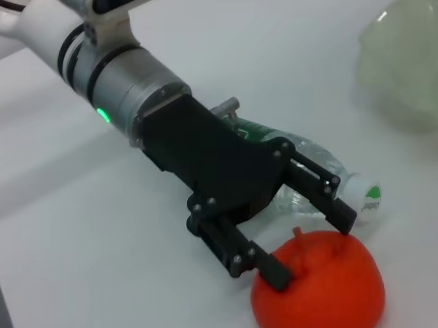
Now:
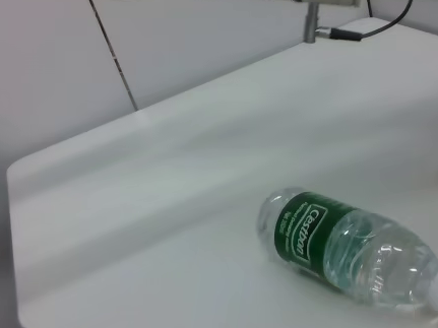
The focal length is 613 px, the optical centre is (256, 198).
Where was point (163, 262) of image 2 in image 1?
[96, 190]
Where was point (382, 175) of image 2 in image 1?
[298, 94]
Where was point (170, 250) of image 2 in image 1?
[102, 178]
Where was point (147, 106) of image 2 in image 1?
hidden
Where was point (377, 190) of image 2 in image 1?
[294, 109]
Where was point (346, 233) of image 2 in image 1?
hidden
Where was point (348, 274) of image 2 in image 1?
hidden
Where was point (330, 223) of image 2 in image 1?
hidden
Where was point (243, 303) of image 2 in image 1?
[176, 222]
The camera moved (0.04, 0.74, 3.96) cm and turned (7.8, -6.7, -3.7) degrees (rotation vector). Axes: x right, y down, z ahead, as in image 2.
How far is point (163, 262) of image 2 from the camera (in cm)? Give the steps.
Same point in image 1: (96, 190)
Lens distortion: small
With the camera's turn undone = (96, 190) rotated by (-7.8, 6.7, 3.7) degrees = (168, 265)
Shift in x = 168 - 163 = 5 px, too small to triangulate
Estimated depth ≈ 56.5 cm
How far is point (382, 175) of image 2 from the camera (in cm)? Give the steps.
Same point in image 1: (298, 94)
Lens distortion: small
With the camera's turn undone = (298, 94) rotated by (-7.8, 6.7, 3.7) degrees = (374, 183)
Shift in x = 374 - 382 = -8 px, too small to triangulate
Estimated depth ≈ 58.9 cm
